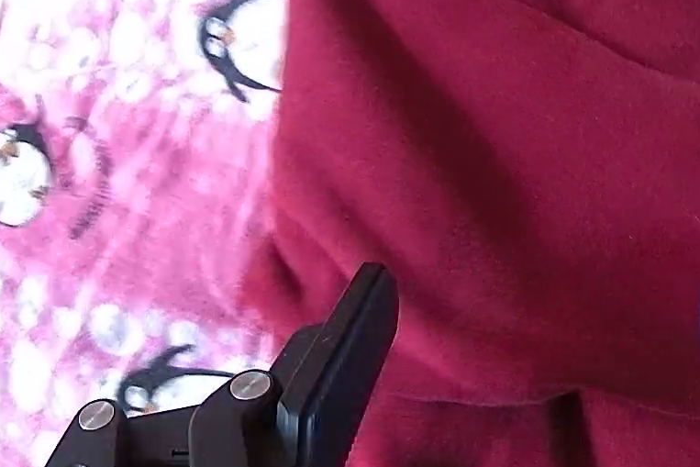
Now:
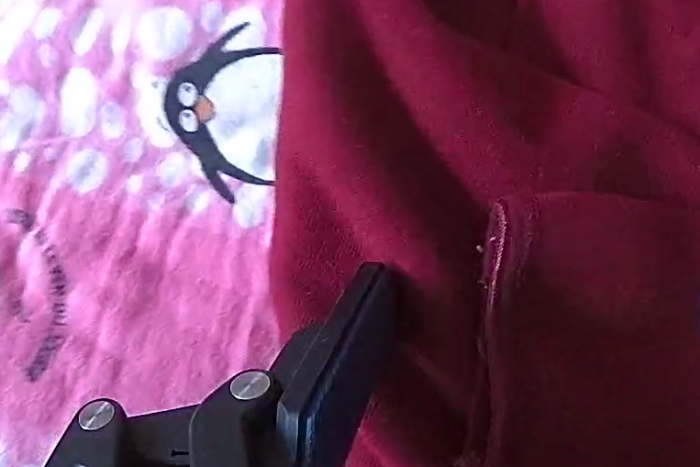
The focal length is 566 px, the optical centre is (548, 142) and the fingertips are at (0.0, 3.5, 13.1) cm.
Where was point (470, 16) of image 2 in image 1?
out of view
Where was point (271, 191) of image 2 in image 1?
[277, 97]
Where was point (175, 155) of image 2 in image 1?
[204, 73]
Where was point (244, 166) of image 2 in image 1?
[257, 78]
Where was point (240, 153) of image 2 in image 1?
[255, 68]
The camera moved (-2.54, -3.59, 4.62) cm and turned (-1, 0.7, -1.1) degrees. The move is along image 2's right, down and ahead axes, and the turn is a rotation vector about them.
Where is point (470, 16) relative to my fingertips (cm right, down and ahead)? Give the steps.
Same point in image 1: out of view, so can't triangulate
Depth ≈ 14.0 cm
Right of the camera = (x - centre x) · depth / focal length = (470 - 548) · 14.0 / 566 = -1.9 cm
Down from the camera = (y - centre y) · depth / focal length = (16 - 142) · 14.0 / 566 = -3.1 cm
Offset = (right, down, depth) - fingertips = (-1.9, -3.1, 14.0) - (0.0, 3.5, 13.1) = (-1.9, -6.6, 0.9) cm
Between the fingers? no
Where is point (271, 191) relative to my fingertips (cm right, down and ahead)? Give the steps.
Same point in image 1: (277, 97)
Lens distortion: too large to triangulate
Depth ≈ 14.2 cm
Right of the camera ≈ -7.6 cm
Down from the camera ≈ 1.4 cm
Offset = (right, down, depth) - fingertips = (-7.6, 1.4, 14.2) - (0.0, 3.5, 13.1) = (-7.6, -2.1, 1.1) cm
Between the fingers? no
